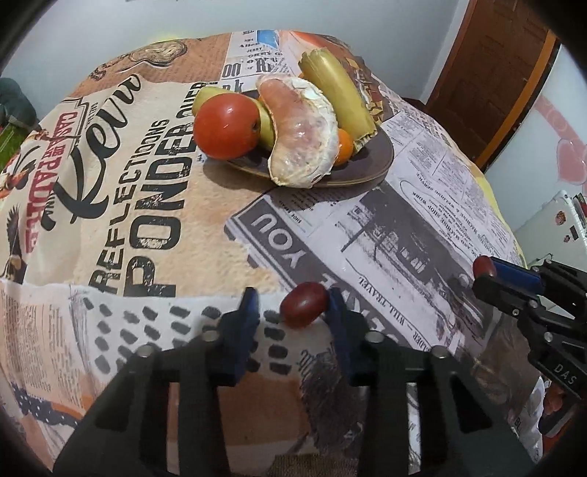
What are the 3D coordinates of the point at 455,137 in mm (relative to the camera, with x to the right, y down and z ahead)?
(1424, -877, 1466)

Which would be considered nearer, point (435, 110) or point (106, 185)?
point (106, 185)

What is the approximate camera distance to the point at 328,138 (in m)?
0.14

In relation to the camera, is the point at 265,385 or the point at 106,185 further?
the point at 106,185

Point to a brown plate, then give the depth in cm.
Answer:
(371,165), 18.9 cm

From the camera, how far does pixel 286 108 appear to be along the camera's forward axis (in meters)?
0.14

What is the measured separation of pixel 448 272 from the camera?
0.519 ft

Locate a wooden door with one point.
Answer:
(488, 73)

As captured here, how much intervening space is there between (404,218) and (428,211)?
0.04 m

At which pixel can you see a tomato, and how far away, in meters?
[226,125], 0.125 meters

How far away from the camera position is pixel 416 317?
0.428 ft

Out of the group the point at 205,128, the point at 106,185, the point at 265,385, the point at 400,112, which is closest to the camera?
the point at 265,385

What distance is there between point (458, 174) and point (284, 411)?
1.055ft

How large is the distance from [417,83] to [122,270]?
91.81 inches

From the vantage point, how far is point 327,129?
13.7cm

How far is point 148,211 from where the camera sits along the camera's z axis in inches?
5.56

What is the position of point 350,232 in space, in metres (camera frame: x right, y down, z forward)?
(0.041, -0.003, 0.159)

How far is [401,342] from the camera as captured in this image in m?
0.12

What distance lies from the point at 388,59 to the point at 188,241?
1.90 meters

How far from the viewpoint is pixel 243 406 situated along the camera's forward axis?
8.9cm
